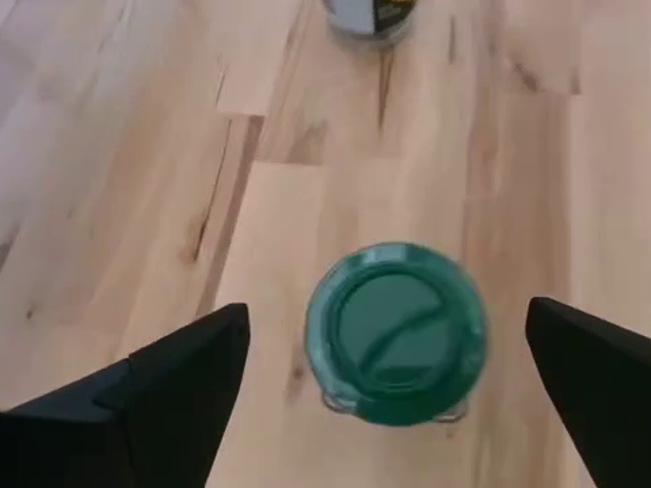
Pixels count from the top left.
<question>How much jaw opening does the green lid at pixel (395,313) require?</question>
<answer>4 cm</answer>
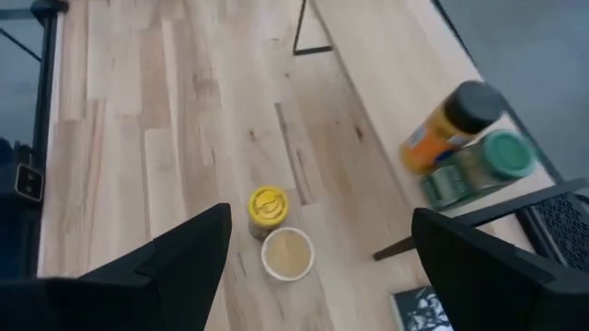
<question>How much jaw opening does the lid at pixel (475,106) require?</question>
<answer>5 cm</answer>
